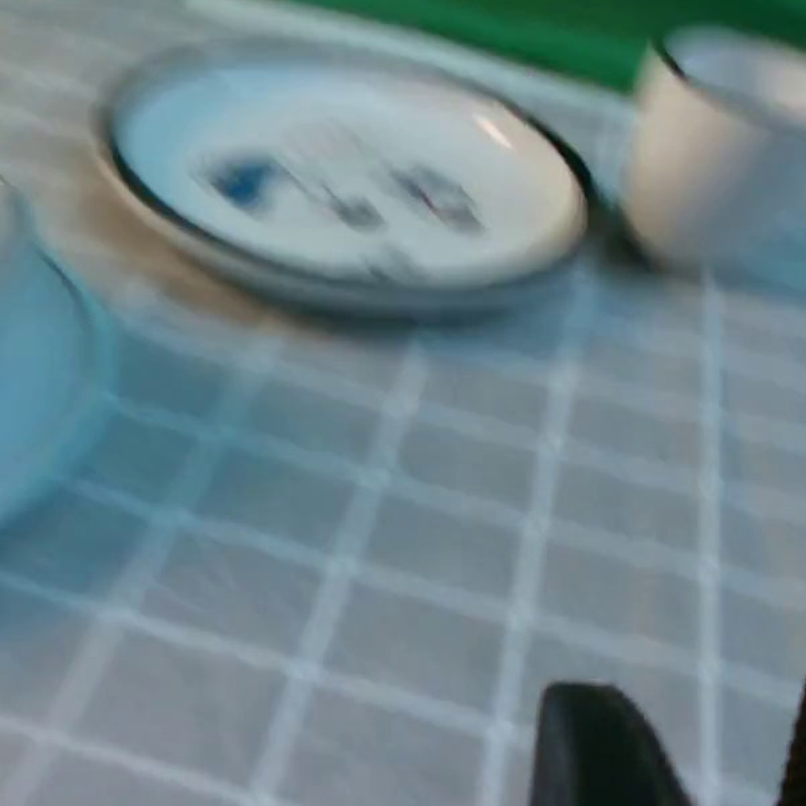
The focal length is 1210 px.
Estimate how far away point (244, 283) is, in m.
0.412
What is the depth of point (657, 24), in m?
0.574
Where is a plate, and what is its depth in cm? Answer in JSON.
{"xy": [350, 179], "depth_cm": 46.5}
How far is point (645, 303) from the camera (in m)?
0.441
